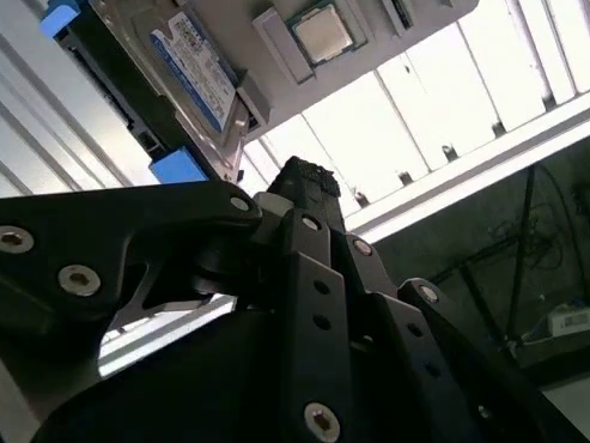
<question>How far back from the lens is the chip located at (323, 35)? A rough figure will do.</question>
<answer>It's 32 cm away.</answer>
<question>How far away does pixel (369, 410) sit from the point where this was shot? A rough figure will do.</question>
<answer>Roughly 8 cm.</answer>
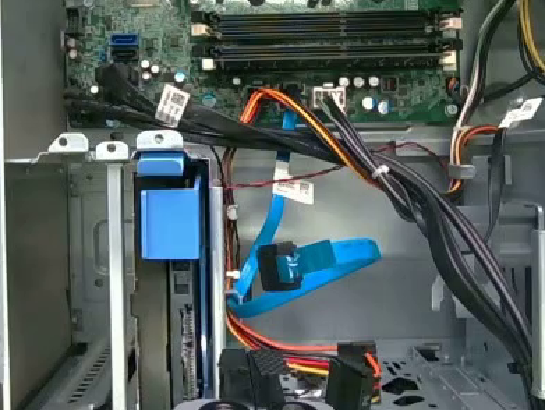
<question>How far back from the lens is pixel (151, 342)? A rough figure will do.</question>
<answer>It's 21 cm away.</answer>
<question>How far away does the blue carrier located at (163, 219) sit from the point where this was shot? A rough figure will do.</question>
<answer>Roughly 20 cm.</answer>
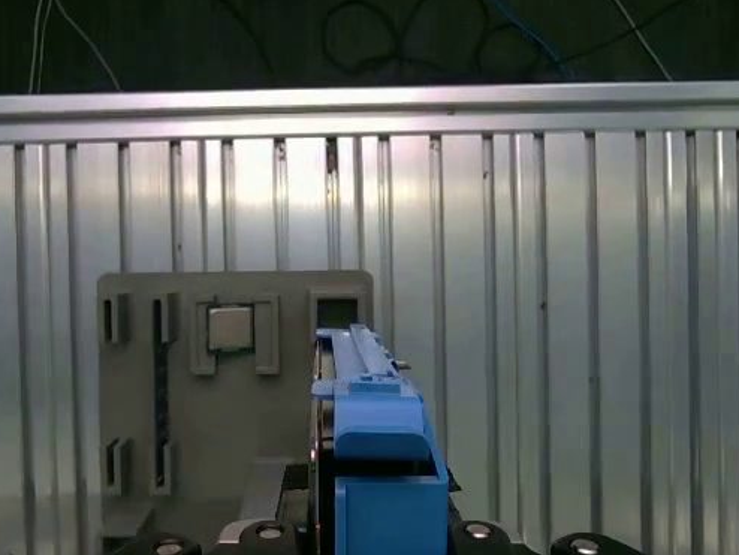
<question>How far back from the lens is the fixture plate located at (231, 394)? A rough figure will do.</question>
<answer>It's 44 cm away.</answer>
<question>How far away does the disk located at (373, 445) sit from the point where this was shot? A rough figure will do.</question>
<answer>Roughly 12 cm.</answer>
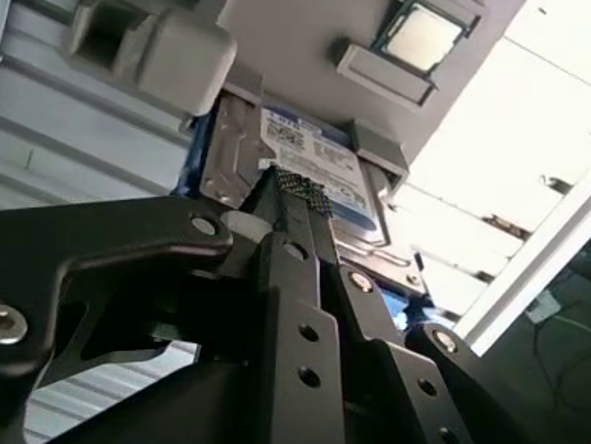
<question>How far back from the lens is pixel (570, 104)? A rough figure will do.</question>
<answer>It's 38 cm away.</answer>
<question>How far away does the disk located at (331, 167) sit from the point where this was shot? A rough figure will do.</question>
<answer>Roughly 31 cm.</answer>
